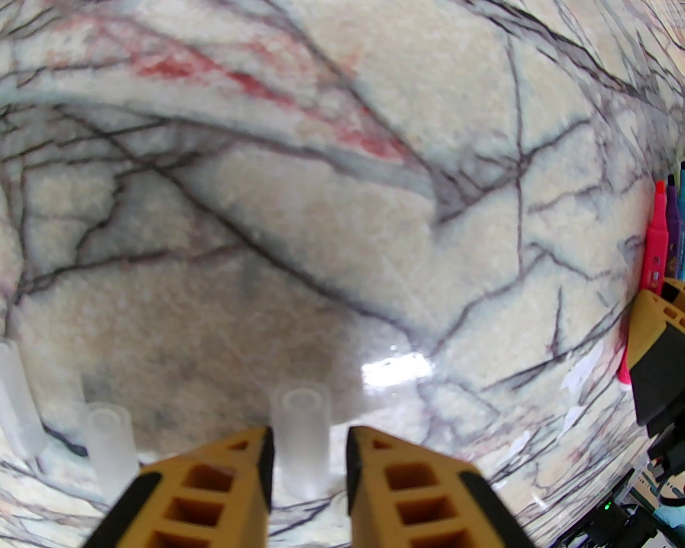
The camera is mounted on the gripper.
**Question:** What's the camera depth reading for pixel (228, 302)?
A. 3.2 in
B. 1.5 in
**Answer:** A. 3.2 in

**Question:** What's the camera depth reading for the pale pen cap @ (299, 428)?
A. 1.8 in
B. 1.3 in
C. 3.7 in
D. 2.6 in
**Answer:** C. 3.7 in

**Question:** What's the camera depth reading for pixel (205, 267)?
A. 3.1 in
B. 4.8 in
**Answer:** A. 3.1 in

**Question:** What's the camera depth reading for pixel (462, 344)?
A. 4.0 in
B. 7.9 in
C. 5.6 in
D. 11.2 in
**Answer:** A. 4.0 in

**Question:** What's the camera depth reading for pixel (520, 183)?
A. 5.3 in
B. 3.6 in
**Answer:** B. 3.6 in

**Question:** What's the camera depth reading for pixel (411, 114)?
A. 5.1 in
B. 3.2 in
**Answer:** B. 3.2 in

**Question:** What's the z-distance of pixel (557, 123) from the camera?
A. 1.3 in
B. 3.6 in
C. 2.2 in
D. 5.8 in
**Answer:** B. 3.6 in

